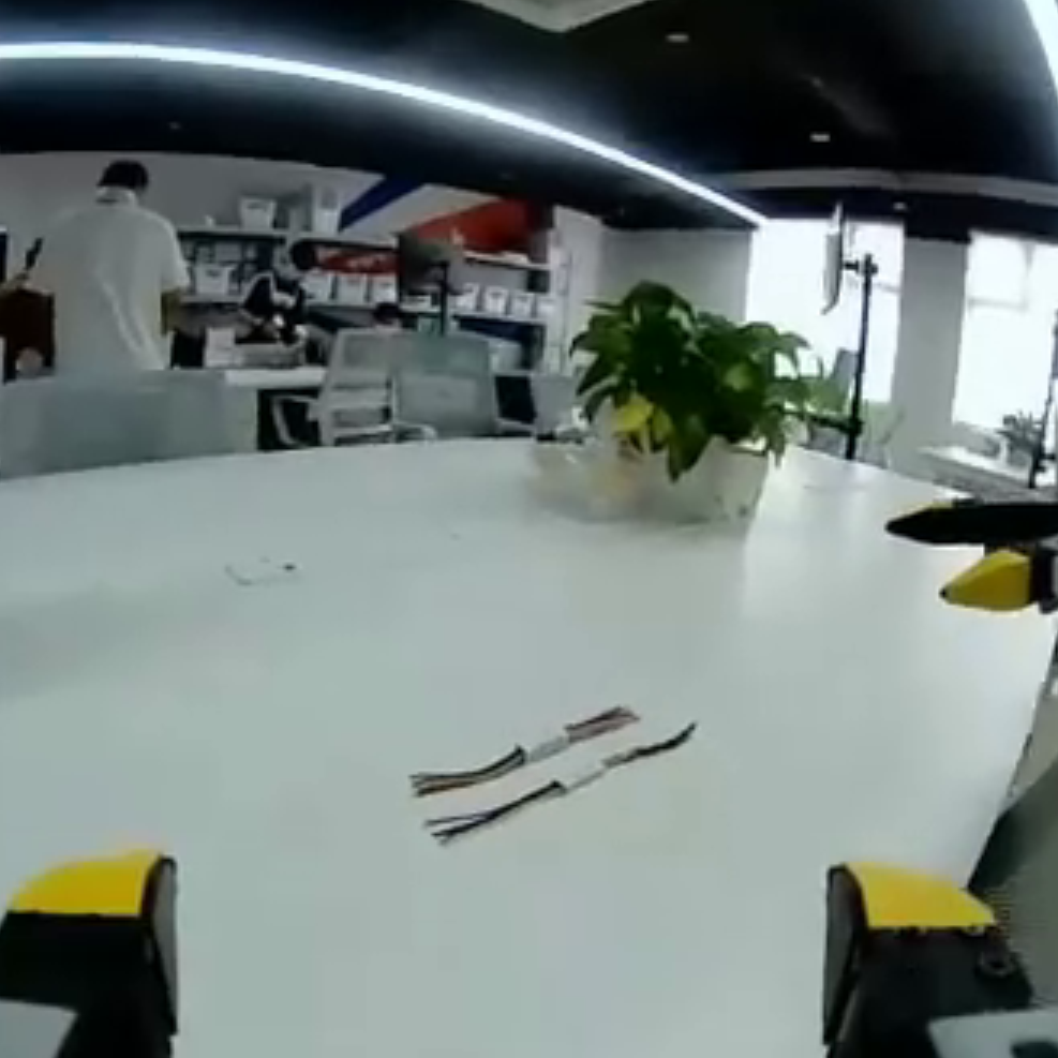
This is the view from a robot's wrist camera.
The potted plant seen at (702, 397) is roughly 30.3 cm across.
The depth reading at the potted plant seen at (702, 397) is 85.4 cm.
